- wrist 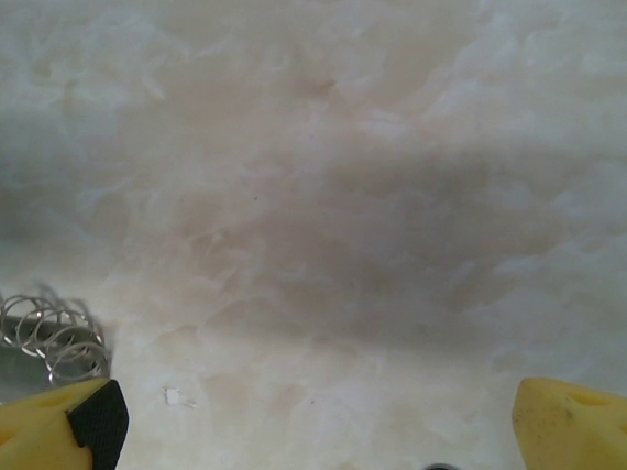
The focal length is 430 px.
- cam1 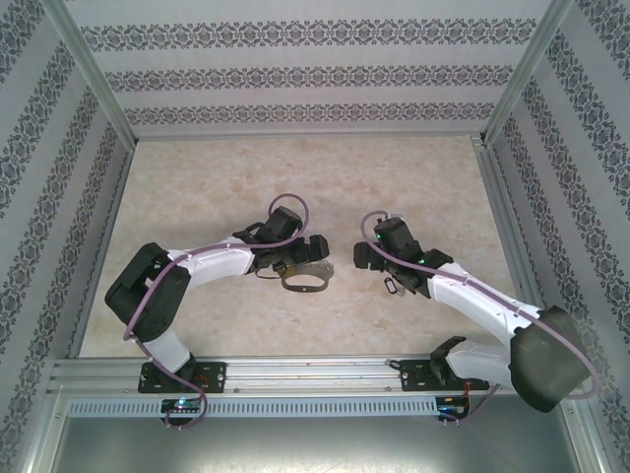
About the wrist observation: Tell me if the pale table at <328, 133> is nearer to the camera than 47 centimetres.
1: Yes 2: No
1
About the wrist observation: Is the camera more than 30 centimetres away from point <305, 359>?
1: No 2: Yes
1
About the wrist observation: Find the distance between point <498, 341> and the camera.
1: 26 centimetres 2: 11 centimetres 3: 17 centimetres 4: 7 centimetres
3
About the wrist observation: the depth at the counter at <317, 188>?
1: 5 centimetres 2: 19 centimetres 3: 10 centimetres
2
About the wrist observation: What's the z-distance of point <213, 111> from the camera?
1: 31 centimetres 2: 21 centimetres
2
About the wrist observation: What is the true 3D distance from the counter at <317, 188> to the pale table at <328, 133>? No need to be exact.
3 centimetres.
